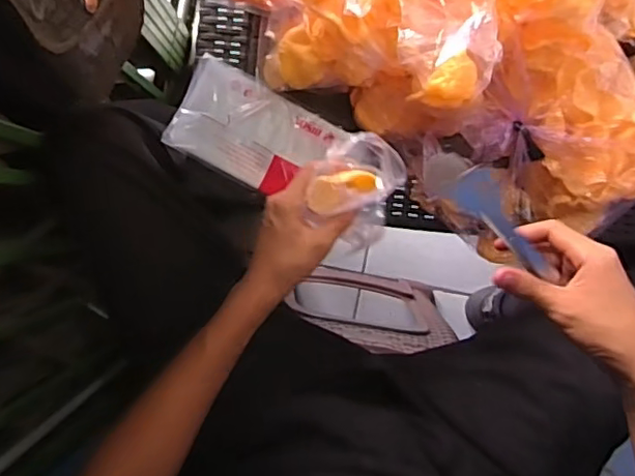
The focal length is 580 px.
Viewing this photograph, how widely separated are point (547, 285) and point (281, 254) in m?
0.21

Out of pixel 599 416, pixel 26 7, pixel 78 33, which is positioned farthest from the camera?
pixel 599 416

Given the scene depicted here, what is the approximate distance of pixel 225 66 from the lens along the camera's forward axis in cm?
63.9

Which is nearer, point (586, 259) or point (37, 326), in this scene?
point (586, 259)

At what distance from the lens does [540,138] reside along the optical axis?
598 millimetres

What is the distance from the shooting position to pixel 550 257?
1.521 ft

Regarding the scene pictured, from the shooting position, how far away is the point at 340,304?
3.646 ft

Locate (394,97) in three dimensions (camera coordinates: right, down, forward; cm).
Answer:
(8.0, -14.8, 61.8)

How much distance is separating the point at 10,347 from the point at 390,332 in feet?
1.49

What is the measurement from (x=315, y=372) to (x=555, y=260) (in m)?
0.23

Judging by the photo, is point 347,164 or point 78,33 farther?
point 347,164

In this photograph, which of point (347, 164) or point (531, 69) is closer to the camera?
point (347, 164)

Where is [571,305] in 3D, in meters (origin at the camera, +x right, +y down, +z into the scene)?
(0.181, 0.049, 0.429)

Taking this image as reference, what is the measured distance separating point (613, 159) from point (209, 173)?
0.41 m

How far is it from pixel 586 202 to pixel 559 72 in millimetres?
130

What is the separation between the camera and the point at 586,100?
582 mm

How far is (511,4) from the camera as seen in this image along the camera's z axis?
1.834 feet

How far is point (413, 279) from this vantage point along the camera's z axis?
108.5 centimetres

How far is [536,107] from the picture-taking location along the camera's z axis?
0.59 meters

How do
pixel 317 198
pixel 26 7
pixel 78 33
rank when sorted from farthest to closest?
pixel 317 198
pixel 78 33
pixel 26 7

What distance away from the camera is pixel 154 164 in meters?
0.61

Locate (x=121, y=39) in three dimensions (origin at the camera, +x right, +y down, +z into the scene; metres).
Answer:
(-0.174, -0.176, 0.504)

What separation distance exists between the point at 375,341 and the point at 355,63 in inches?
12.31
